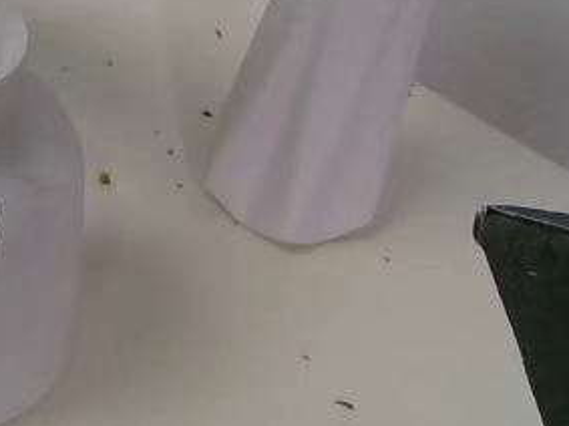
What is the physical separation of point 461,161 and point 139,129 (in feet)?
0.531

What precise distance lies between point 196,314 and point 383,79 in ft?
0.378

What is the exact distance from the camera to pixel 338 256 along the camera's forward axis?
1.160 ft

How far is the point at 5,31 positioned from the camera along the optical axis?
0.628 feet

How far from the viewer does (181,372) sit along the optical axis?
29.6 cm

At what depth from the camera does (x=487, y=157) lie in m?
0.419

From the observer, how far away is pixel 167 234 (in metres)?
0.336

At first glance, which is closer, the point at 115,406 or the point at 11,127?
the point at 11,127

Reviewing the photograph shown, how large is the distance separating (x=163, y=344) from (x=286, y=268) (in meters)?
0.067

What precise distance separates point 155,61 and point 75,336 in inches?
6.54

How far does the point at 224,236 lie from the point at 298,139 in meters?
0.060

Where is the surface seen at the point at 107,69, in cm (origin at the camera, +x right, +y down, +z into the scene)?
(-8.9, -7.2, 38.9)

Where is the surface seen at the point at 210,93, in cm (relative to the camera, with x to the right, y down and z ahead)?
(-3.8, -6.0, 39.7)

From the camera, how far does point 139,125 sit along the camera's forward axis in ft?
1.217

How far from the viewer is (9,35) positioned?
0.191 meters

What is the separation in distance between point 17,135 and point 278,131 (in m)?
0.134

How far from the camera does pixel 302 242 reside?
1.131 ft

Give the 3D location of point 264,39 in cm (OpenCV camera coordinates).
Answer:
(-0.8, -6.6, 30.1)

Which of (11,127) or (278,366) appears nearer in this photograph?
(11,127)

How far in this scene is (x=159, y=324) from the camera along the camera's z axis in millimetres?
307
